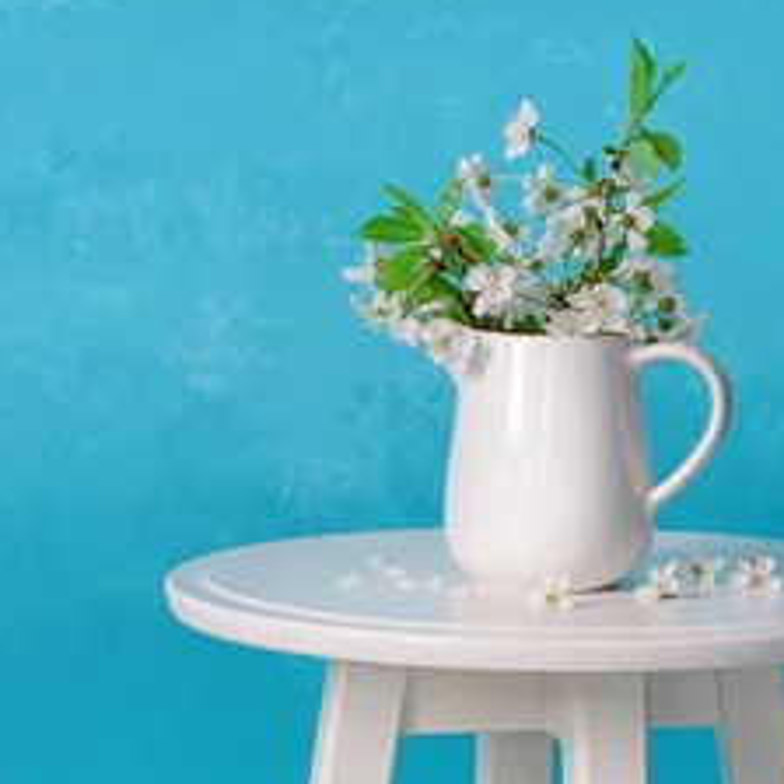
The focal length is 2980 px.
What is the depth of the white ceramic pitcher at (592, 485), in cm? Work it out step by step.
Edges: (451, 442), (722, 442)
Actual size: about 16.4 cm
Apparent size = 722 - 451 = 271 px
Depth = focal length * actual size / apparent size = 2980 * 16.4 / 271 = 180.3 cm
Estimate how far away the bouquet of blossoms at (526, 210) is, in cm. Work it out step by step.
Edges: (359, 236), (684, 239)
Actual size: about 19.9 cm
Apparent size = sqrt((684 - 359)^2 + (239 - 236)^2) = 325 px
Depth = focal length * actual size / apparent size = 2980 * 19.9 / 325 = 182.5 cm
